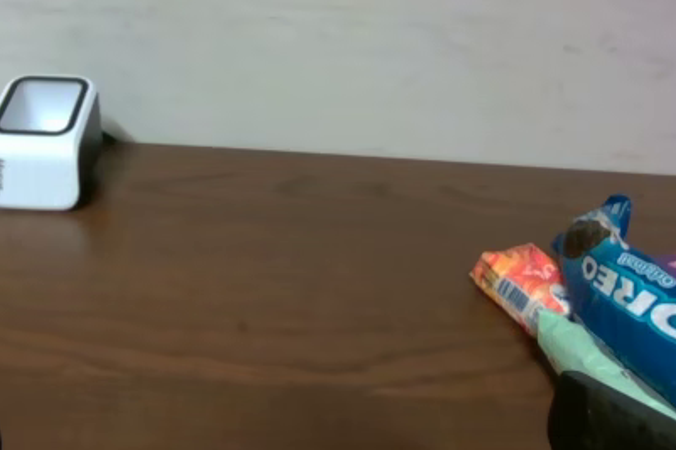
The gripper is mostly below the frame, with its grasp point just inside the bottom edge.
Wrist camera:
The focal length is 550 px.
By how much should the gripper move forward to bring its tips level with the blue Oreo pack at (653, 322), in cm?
17.8 cm.
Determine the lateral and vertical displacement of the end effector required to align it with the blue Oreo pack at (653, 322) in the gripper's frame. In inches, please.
Right by 8.3 in; down by 3.8 in.
